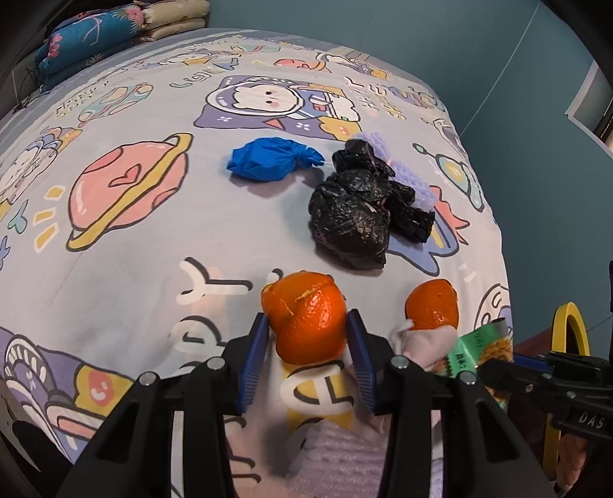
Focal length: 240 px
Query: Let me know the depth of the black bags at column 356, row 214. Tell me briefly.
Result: 166mm, roughly.
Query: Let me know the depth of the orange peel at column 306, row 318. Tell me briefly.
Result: 108mm, roughly.
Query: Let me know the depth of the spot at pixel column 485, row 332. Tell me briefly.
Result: 114mm, roughly.
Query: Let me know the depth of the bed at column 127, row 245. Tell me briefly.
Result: 147mm, roughly.
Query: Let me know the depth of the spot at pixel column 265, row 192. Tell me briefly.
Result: 207mm, roughly.
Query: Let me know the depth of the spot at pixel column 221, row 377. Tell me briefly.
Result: 72mm, roughly.
